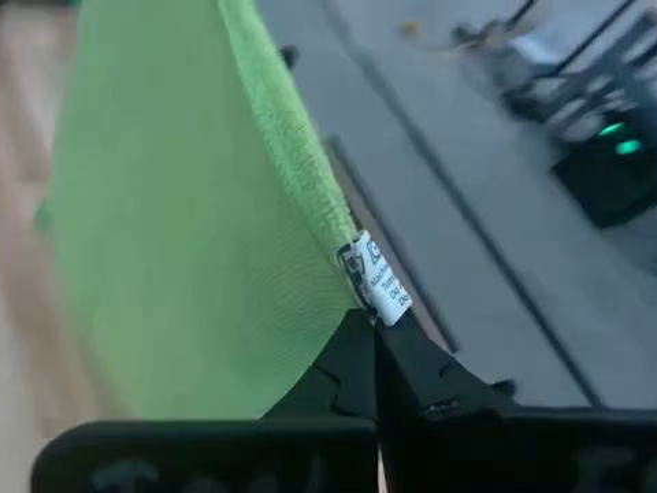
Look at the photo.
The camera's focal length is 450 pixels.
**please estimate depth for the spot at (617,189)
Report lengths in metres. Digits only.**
2.54

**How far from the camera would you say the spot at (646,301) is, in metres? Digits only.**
2.46

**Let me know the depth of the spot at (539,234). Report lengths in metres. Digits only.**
2.38

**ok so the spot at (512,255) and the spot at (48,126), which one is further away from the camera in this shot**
spot at (512,255)

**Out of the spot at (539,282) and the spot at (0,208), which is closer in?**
spot at (0,208)

